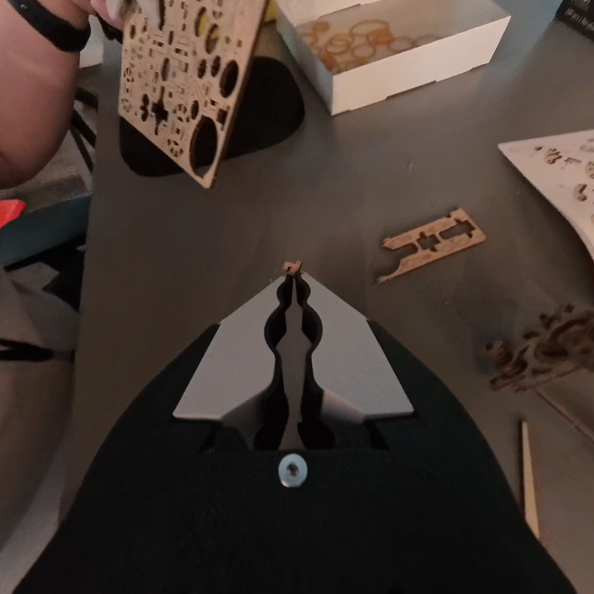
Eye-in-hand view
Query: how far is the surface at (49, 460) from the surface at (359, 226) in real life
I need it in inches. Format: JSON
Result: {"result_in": 13.3}
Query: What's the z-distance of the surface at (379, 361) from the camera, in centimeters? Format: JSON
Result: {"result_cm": 7.9}
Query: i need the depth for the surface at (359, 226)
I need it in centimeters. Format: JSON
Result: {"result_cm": 19.4}
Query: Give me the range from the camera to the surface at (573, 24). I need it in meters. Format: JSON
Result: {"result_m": 0.253}
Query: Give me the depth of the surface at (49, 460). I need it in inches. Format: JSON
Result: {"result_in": 8.8}
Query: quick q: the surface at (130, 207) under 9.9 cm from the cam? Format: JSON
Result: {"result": false}
